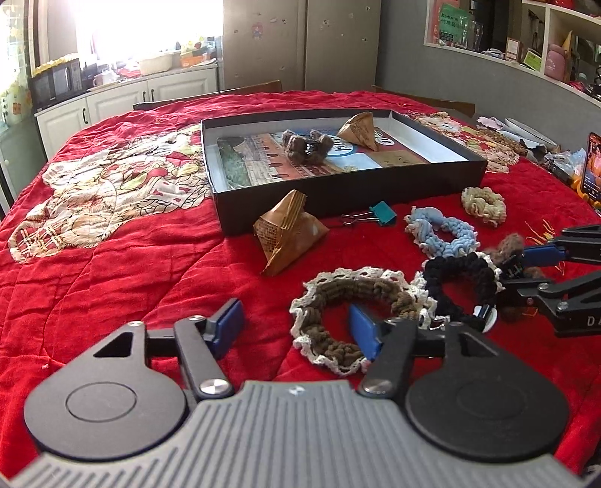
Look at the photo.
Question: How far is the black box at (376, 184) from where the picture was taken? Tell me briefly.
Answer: 9.5 inches or so.

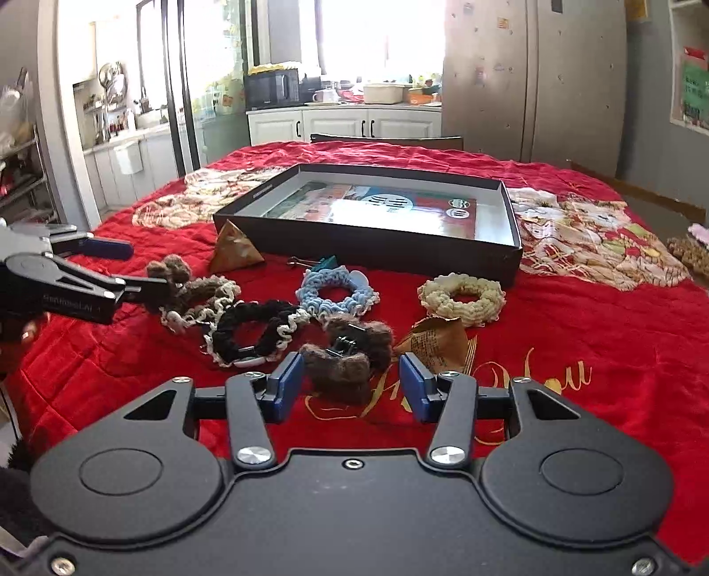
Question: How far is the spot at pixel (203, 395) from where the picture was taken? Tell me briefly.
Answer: 3.3 inches or so.

